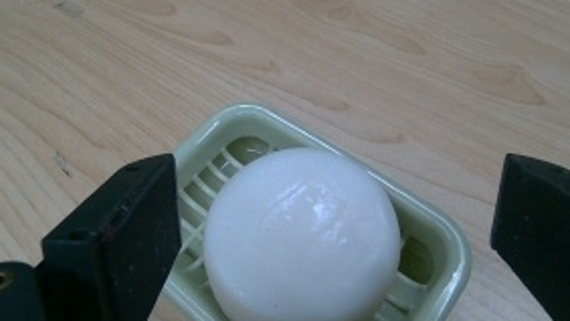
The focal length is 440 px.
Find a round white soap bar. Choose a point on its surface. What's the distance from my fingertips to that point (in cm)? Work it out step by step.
Where the fingertips would meet: at (335, 190), depth ≈ 11.2 cm
Round white soap bar: at (304, 243), depth ≈ 13.6 cm
Ahead = object depth − fingertip depth = 13.6 − 11.2 = 2.4 cm
Right of the fingertips ≈ -0.8 cm
Down from the fingertips ≈ 1.8 cm
Distance = √(ahead² + right² + down²) = √(2.4² + (-0.8)² + 1.8²) = 3.1 cm
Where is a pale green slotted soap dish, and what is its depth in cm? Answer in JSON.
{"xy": [433, 301], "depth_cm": 14.4}
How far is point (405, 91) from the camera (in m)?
0.23
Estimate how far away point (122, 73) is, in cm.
25.3
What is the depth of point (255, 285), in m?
0.13
